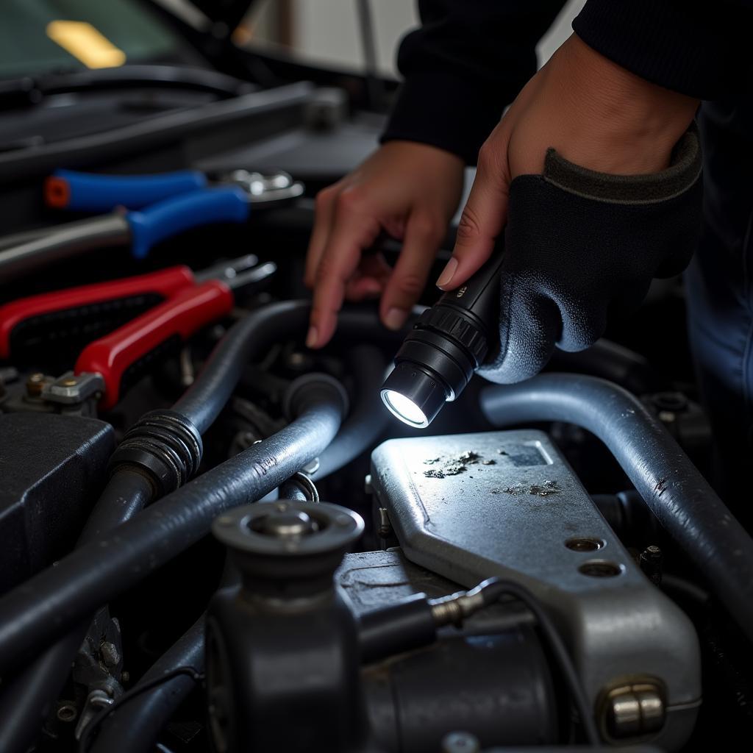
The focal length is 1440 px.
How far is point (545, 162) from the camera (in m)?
0.75
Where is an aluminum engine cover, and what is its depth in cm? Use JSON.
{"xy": [532, 550], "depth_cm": 69.3}
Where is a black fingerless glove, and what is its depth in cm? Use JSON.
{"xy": [589, 251], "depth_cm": 75.8}
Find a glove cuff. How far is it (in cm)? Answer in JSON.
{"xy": [629, 184], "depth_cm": 74.2}
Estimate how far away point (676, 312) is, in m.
1.16
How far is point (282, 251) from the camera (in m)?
1.13
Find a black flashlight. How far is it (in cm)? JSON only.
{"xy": [445, 348], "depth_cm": 79.7}
